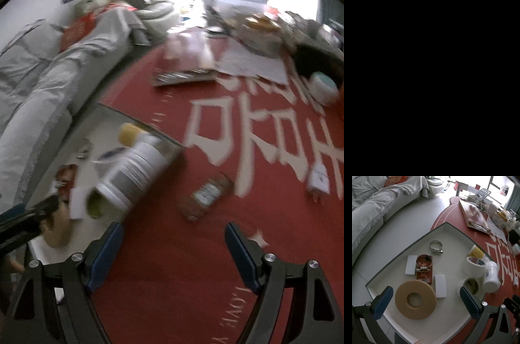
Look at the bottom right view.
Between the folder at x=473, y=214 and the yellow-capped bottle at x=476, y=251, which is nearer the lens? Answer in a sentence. Of the folder at x=473, y=214 and the yellow-capped bottle at x=476, y=251, the one nearer the lens is the yellow-capped bottle.
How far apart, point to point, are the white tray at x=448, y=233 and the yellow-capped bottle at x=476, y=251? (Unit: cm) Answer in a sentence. The real-world distance between the white tray at x=448, y=233 and the yellow-capped bottle at x=476, y=251 is approximately 10.6 centimeters.
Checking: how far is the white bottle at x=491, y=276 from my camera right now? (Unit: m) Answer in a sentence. The white bottle at x=491, y=276 is at a depth of 0.132 meters.
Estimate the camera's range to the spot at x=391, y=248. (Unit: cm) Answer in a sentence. The spot at x=391, y=248 lies at roughly 70.8 centimeters from the camera.
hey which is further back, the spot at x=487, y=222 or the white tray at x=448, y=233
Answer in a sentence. Of the two, the spot at x=487, y=222 and the white tray at x=448, y=233, the farther is the spot at x=487, y=222.
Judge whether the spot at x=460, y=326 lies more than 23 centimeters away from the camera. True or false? false
